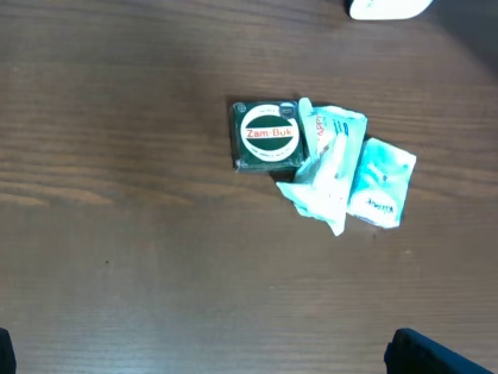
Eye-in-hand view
Would the gripper, opening to 2.1cm, be wide enough for the packet @ (388, 162)?
Answer:
No.
Robot gripper fingers open to 3cm: is the dark green Zam-Buk tin @ (266, 136) narrow enough to fit between them?
Answer:
No.
With the wrist camera held in place, toward which side should the packet @ (388, 162) be moved to centre it horizontally in the image?
Answer:
left
To get to the dark green Zam-Buk tin @ (266, 136), must the packet @ (388, 162) move right or left in the picture?
Answer:
left
